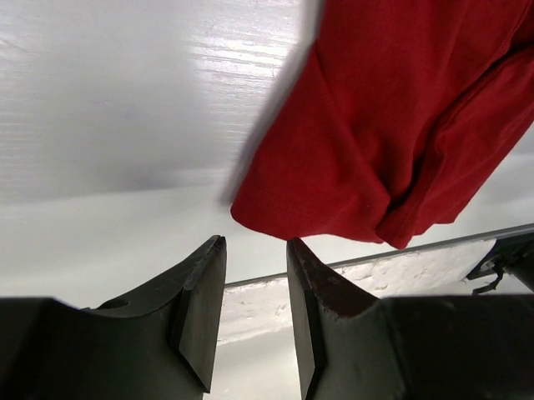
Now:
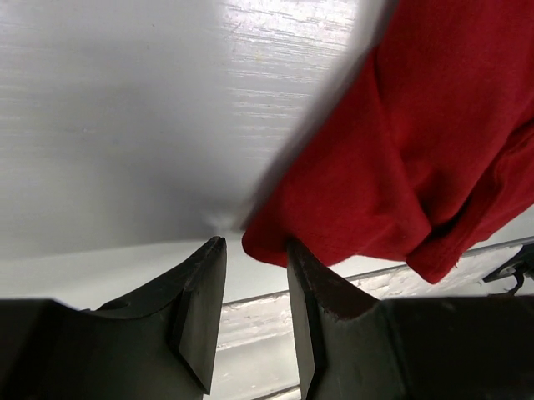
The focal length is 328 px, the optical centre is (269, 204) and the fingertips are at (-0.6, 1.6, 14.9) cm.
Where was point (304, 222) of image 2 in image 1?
[280, 187]
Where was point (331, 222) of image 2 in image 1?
[302, 189]
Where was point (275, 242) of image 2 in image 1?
[257, 207]
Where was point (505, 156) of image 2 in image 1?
[441, 131]
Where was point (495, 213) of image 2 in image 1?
[443, 184]
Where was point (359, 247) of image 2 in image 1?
[331, 217]
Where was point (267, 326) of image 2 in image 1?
[261, 318]
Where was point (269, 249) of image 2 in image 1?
[252, 215]
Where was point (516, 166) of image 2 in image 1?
[452, 142]
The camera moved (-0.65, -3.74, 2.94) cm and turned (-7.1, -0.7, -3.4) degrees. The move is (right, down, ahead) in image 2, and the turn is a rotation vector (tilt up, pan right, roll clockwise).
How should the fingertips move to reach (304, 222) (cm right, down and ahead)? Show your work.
In image 1: (280, 187)
Lens distortion: small
Without the rotation = (280, 187) rotated by (7.1, 0.7, 3.4) degrees = (286, 147)
Parallax in y = 147 − 222 = -75 px
Pixels from centre = 147 − 204 = -57 px
Depth = (focal length × move down − pixels from centre × move ahead) ÷ parallax = (328 × (-3.74) − (-57) × 2.94) ÷ (-75) = (-1226.72 − (-167.58)) ÷ (-75) = -1059.14 ÷ (-75) = 14.1 cm
Right of the camera = (x − centre x) × depth ÷ focal length = (304 − 269) × 14.1 ÷ 328 = 1.5 cm
Down from the camera = (y − centre y) × depth ÷ focal length = (222 − 204) × 14.1 ÷ 328 = 0.8 cm
Offset = (right, down, depth) − fingertips = (1.5, 0.8, 14.1) − (-0.6, 1.6, 14.9) = (2.1, -0.8, -0.8) cm
Between the fingers? maybe
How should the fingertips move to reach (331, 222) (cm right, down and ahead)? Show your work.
In image 1: (302, 189)
Lens distortion: small
Without the rotation = (302, 189) rotated by (7.1, 0.7, 3.4) degrees = (309, 150)
Parallax in y = 150 − 222 = -72 px
Pixels from centre = 150 − 204 = -54 px
Depth = (focal length × move down − pixels from centre × move ahead) ÷ parallax = (328 × (-3.74) − (-54) × 2.94) ÷ (-72) = (-1226.72 − (-158.76)) ÷ (-72) = -1067.96 ÷ (-72) = 14.8 cm
Right of the camera = (x − centre x) × depth ÷ focal length = (331 − 269) × 14.8 ÷ 328 = 2.8 cm
Down from the camera = (y − centre y) × depth ÷ focal length = (222 − 204) × 14.8 ÷ 328 = 0.8 cm
Offset = (right, down, depth) − fingertips = (2.8, 0.8, 14.8) − (-0.6, 1.6, 14.9) = (3.4, -0.8, -0.1) cm
Between the fingers? maybe
